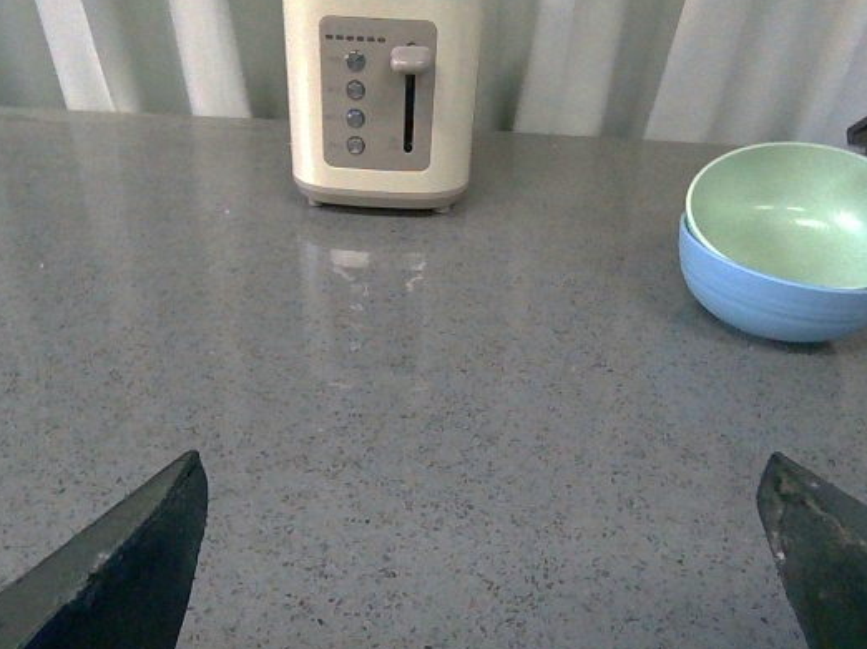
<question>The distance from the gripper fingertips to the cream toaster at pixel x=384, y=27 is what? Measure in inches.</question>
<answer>~17.1 in</answer>
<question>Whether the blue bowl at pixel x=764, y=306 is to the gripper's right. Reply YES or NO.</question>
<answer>YES</answer>
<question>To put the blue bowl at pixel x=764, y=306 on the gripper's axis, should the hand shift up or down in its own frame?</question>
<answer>down</answer>
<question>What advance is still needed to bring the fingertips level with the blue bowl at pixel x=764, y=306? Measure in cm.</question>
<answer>~25.6 cm</answer>
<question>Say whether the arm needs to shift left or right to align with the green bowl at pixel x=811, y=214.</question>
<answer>right</answer>
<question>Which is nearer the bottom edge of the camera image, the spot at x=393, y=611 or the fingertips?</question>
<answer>the spot at x=393, y=611</answer>
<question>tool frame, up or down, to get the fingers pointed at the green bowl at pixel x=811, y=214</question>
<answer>down</answer>
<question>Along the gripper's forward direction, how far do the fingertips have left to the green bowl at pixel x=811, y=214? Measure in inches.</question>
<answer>~13.5 in</answer>
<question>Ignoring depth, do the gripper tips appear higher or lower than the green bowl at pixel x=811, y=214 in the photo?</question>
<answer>lower</answer>
